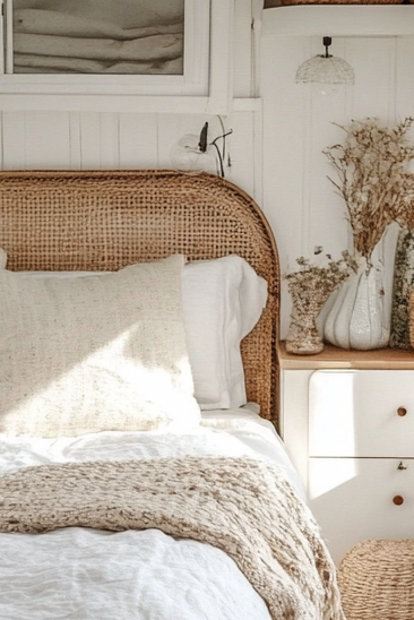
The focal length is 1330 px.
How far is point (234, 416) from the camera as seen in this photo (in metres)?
3.86

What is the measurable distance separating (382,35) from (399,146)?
36cm

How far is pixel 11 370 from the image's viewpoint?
3.58 meters

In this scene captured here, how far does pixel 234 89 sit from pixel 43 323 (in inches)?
39.9

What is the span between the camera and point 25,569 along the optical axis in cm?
242

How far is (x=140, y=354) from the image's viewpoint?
366cm

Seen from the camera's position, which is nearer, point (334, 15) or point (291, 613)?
point (291, 613)

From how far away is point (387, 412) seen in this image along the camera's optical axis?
3.75 meters

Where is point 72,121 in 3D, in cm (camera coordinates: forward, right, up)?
(418, -41, 57)

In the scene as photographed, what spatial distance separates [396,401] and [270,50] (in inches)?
45.7

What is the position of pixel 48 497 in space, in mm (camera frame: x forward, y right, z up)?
(2794, -337, -395)

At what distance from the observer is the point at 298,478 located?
3.46 m

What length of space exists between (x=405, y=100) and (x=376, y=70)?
13 cm

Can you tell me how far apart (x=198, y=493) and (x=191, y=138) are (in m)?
1.64

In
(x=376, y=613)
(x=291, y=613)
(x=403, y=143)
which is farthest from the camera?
(x=403, y=143)

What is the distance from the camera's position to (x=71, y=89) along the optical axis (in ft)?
13.3

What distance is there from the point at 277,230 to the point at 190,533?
1.77 meters

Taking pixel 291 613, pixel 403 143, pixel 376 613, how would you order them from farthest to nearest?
pixel 403 143 > pixel 376 613 > pixel 291 613

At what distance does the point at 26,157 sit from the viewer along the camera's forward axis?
419 cm

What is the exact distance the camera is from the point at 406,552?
11.8 feet

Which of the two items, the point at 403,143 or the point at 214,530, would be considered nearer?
the point at 214,530

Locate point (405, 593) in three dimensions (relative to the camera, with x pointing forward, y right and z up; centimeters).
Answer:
(351, 53, -75)
